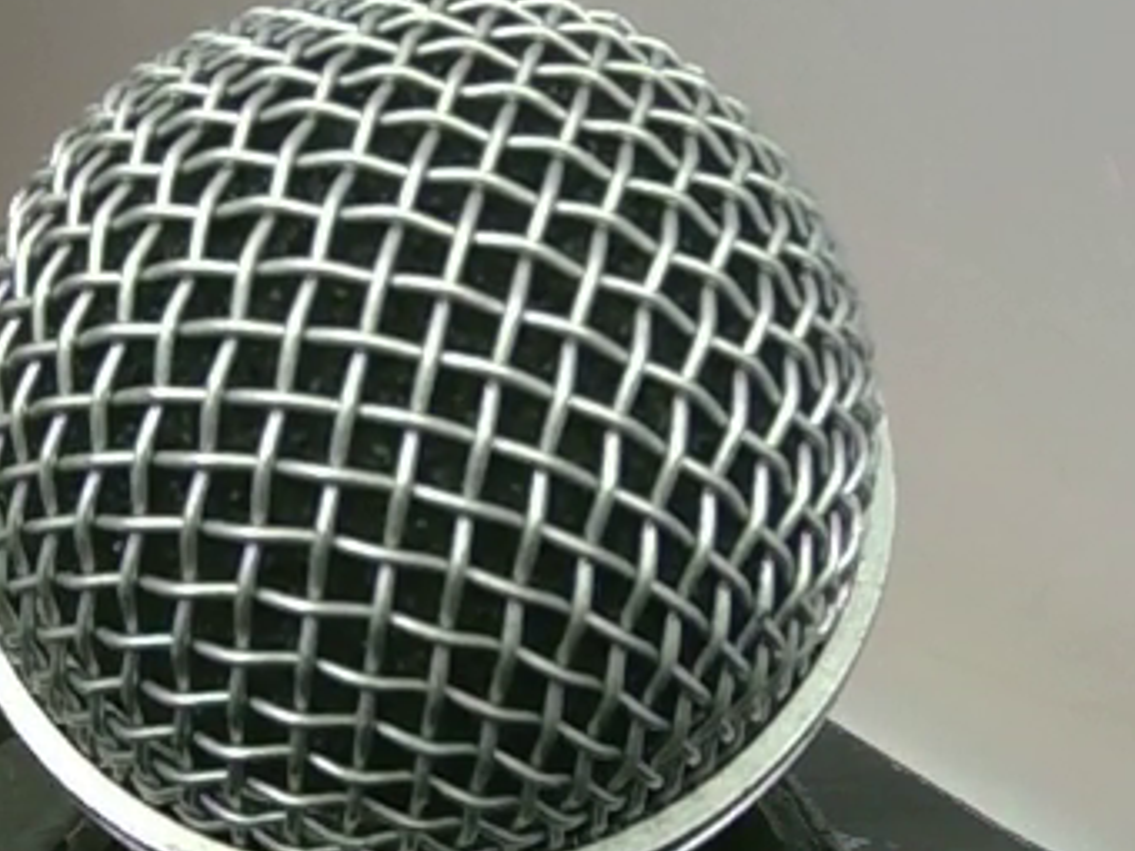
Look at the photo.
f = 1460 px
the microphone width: 57 mm
